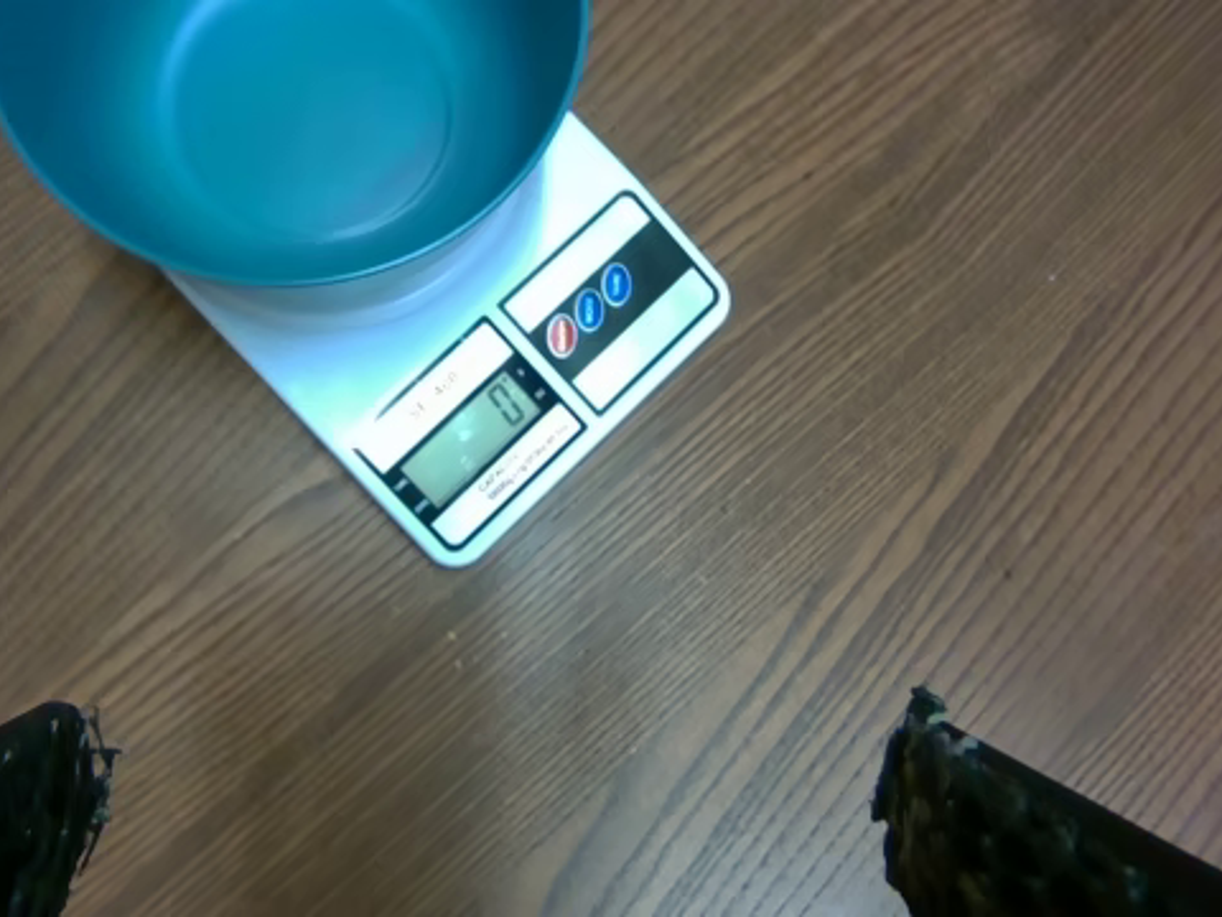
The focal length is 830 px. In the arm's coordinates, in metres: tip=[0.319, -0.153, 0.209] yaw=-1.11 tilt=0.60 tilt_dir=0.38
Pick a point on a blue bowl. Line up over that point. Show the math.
Blue bowl: at (278, 141)
Spot straight below the gripper: (461, 630)
Gap right in the picture ≈ -0.068 m
Gap up in the picture ≈ 0.168 m
Picture right, in the arm's axes = (cos(yaw), sin(yaw)) = (cos(-1.11), sin(-1.11)) = (0.445, -0.896)
Picture up, in the arm's axes = (-sin(yaw), cos(yaw)) = (0.896, 0.445)
Move = gap right × picture right + gap up × picture up = -0.068 × (0.445, -0.896) + 0.168 × (0.896, 0.445) = (0.120, 0.136) m
Goal = tip + move = (0.319, -0.153) + (0.120, 0.136) = (0.439, -0.017) m
Length of the move = √(0.120² + 0.136²) = 0.181 m
Lined up to begin with (within 0.02 m)? 0.181 ≥ 0.02, so no
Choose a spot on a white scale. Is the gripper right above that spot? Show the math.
White scale: at (464, 365)
Spot straight below the gripper: (461, 630)
Gap right in the picture ≈ -0.002 m
Gap up in the picture ≈ 0.096 m
Picture right, in the arm's axes = (cos(yaw), sin(yaw)) = (cos(-1.11), sin(-1.11)) = (0.445, -0.896)
Picture up, in the arm's axes = (-sin(yaw), cos(yaw)) = (0.896, 0.445)
Move = gap right × picture right + gap up × picture up = -0.002 × (0.445, -0.896) + 0.096 × (0.896, 0.445) = (0.085, 0.045) m
Goal = tip + move = (0.319, -0.153) + (0.085, 0.045) = (0.404, -0.108) m
Length of the move = √(0.085² + 0.045²) = 0.096 m
Lined up (within 0.02 m)? 0.096 ≥ 0.02, so no
